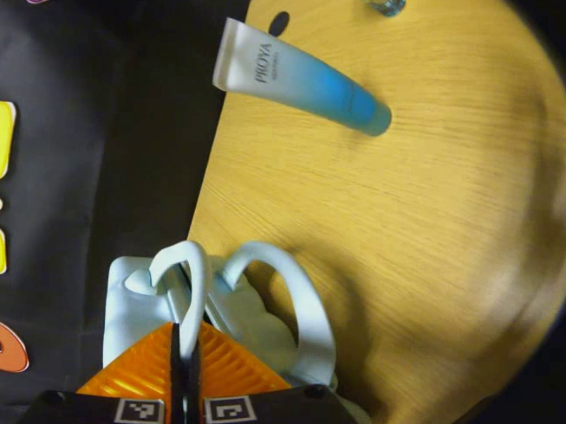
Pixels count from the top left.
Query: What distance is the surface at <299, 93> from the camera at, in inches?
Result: About 5.3 inches.
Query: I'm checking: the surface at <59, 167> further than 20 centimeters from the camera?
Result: yes
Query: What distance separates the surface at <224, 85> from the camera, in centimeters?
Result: Somewhere near 11.6 centimeters.
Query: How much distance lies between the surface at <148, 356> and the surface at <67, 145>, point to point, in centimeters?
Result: Around 36.9 centimeters.
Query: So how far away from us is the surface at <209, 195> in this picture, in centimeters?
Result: It's roughly 41.8 centimeters from the lens.
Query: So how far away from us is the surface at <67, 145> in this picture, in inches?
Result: It's roughly 11.6 inches from the lens.
